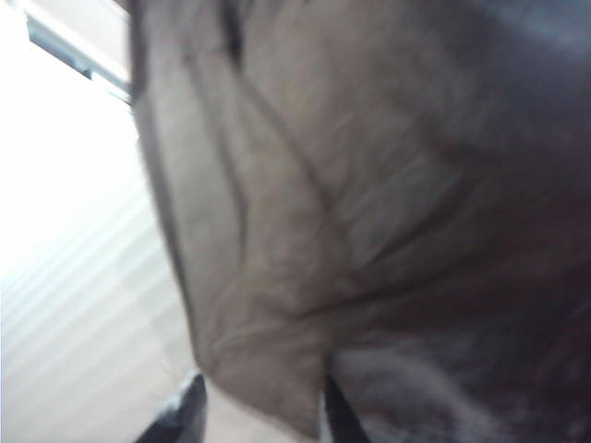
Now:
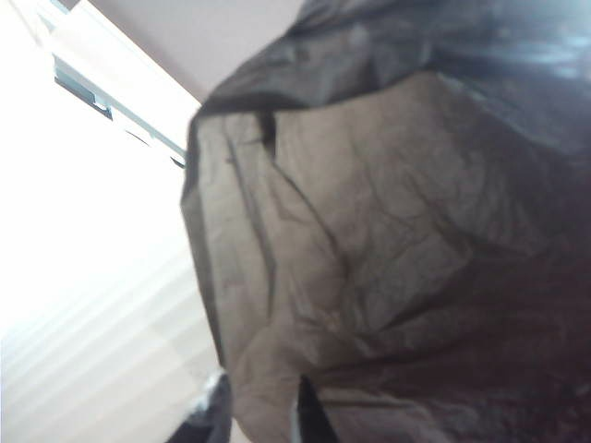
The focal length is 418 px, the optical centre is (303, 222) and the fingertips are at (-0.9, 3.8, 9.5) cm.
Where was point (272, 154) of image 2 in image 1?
[240, 68]
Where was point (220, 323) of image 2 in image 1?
[186, 269]
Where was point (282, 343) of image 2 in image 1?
[256, 292]
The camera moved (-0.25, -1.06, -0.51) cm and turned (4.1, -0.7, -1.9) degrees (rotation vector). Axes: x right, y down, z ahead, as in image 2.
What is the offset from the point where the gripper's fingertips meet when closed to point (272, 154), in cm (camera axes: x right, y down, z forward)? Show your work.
In image 1: (240, 68)
Lens distortion: small
Without the rotation = (240, 68) rotated by (-4.1, 0.7, 1.9) degrees = (251, 100)
Parallax in y = 100 - 154 = -54 px
Pixels from centre = 100 - 222 = -122 px
Depth = (focal length × move down - pixels from centre × move ahead) / parallax = (418 × (-1.06) - (-122) × (-0.51)) / (-54) = (-443.08 - 62.22) / (-54) = -505.3 / (-54) = 9.4 cm
Right of the camera = (x - centre x) × depth / focal length = (272 - 303) × 9.4 / 418 = -0.7 cm
Down from the camera = (y - centre y) × depth / focal length = (154 - 222) × 9.4 / 418 = -1.5 cm
From the fingertips = (right, down, depth) - fingertips = (-0.7, -1.5, 9.4) - (-0.9, 3.8, 9.5) = (0.2, -5.3, -0.1) cm
Would the fingertips close on that exact spot? no
